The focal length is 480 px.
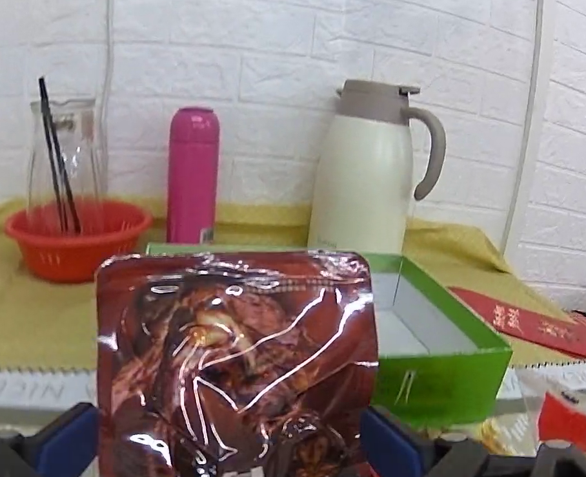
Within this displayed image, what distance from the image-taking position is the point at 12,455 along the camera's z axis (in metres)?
0.078

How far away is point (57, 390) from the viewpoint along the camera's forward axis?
1.073 ft

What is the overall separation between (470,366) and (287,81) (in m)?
0.476

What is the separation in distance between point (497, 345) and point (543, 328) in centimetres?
25.5

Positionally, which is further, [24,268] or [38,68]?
[38,68]

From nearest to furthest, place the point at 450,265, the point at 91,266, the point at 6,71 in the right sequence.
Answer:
the point at 91,266 < the point at 6,71 < the point at 450,265

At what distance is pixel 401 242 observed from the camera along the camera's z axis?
653 millimetres

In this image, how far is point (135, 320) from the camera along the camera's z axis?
0.162m

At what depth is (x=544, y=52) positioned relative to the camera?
2.336 feet

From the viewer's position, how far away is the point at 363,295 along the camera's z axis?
174mm

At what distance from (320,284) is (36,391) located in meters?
0.272

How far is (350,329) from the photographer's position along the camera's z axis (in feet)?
0.548

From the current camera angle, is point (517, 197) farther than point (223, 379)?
Yes

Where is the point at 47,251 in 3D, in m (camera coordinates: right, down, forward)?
(-0.270, 0.009, 0.483)

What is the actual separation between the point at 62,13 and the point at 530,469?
2.302 ft

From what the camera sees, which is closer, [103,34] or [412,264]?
[412,264]

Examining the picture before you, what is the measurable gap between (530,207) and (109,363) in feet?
2.732

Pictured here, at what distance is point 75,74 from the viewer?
59.3 centimetres

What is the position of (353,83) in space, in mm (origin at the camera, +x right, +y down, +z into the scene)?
(81, -201, 598)

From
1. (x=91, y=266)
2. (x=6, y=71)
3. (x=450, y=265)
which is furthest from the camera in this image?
(x=450, y=265)

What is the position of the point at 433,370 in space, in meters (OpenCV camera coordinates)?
(0.102, 0.091, 0.324)

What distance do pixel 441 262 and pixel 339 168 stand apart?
0.257 metres

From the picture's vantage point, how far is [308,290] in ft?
0.575
